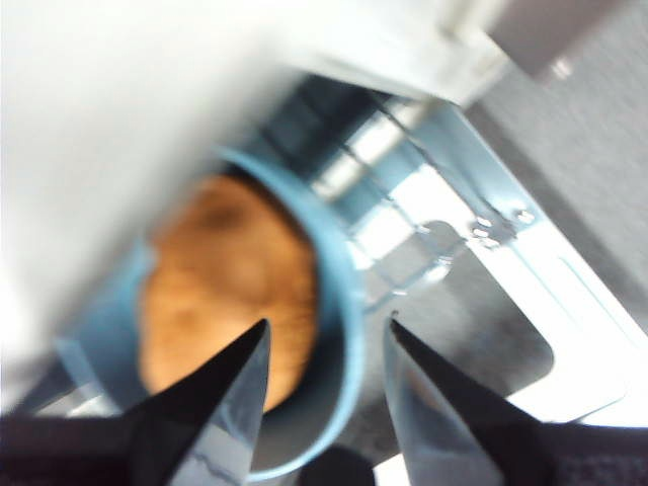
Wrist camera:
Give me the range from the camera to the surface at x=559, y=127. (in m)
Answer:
The camera is 0.224 m from the surface at x=559, y=127.
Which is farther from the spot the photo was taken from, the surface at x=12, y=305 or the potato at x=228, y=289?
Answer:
My answer is the potato at x=228, y=289.
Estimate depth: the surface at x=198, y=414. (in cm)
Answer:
The depth is 8.0 cm.
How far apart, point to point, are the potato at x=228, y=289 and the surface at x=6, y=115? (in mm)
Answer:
Looks like 91 mm.
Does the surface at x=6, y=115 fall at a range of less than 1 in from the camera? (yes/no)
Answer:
no
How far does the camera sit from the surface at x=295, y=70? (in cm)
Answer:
It's about 6.9 cm away.
